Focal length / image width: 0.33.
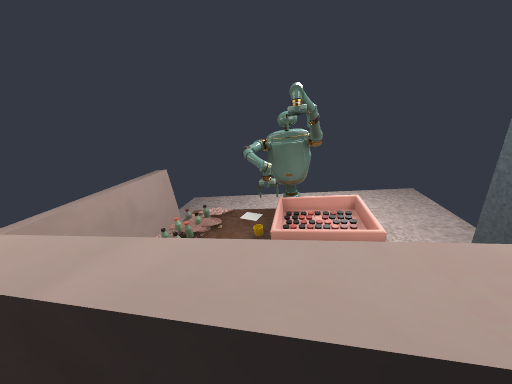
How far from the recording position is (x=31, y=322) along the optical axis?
9.98 inches

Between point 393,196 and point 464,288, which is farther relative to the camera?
point 393,196

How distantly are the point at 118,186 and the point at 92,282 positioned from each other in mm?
2603

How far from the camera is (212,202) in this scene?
412.2 cm

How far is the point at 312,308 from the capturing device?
169 millimetres

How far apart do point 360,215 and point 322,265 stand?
1281 mm

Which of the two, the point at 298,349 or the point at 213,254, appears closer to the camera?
the point at 298,349

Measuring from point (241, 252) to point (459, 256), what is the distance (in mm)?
248

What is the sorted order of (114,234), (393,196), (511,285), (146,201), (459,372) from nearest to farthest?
(459,372), (511,285), (114,234), (146,201), (393,196)

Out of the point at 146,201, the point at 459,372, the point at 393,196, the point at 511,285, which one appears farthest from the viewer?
the point at 393,196

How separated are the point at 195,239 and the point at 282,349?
19.8 centimetres

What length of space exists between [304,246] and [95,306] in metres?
0.252

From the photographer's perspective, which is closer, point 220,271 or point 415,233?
point 220,271

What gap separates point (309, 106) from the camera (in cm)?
118.3

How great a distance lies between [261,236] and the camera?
1333 millimetres

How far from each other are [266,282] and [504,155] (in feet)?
7.269

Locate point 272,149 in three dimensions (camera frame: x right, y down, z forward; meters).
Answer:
(0.147, -0.379, 1.646)

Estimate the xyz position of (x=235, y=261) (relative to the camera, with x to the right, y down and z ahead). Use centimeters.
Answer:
(-2.7, 9.1, 24.1)

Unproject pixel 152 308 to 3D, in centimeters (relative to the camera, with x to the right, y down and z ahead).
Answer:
(-10.7, 12.1, 19.1)

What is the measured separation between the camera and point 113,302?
20.5cm

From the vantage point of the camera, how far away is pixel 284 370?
0.168 meters

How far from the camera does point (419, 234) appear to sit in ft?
7.349

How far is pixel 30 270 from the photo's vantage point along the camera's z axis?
0.283 metres
